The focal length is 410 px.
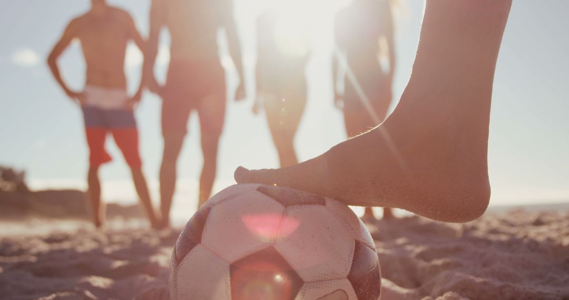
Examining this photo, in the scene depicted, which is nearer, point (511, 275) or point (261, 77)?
point (511, 275)

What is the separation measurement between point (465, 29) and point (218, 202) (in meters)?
1.14

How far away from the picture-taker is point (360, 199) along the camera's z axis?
1.63m

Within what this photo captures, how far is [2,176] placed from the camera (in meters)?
15.0

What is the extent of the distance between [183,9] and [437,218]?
3047 millimetres

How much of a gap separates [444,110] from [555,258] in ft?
4.80

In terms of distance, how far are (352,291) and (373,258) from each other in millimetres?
181

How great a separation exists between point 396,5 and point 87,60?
3416 millimetres

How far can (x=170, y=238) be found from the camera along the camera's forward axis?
360cm

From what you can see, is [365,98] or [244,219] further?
[365,98]

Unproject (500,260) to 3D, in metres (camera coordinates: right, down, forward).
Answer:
(1.18, 0.60, 2.23)

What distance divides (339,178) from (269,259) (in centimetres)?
48

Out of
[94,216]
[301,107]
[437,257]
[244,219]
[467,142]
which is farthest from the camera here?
[94,216]

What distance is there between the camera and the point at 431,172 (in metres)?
1.64

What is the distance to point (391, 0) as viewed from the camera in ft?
14.3

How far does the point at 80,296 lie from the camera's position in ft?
6.04

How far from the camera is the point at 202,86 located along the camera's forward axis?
371 centimetres

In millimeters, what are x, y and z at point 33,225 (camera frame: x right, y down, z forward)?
(-6163, 1843, 10078)

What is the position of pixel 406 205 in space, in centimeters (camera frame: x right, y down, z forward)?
(50, 23, 168)

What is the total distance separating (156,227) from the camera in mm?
4316

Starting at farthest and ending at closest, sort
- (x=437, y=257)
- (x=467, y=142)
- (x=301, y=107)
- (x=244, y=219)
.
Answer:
(x=301, y=107) → (x=437, y=257) → (x=467, y=142) → (x=244, y=219)

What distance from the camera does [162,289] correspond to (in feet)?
5.92

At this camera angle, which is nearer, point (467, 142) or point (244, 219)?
point (244, 219)
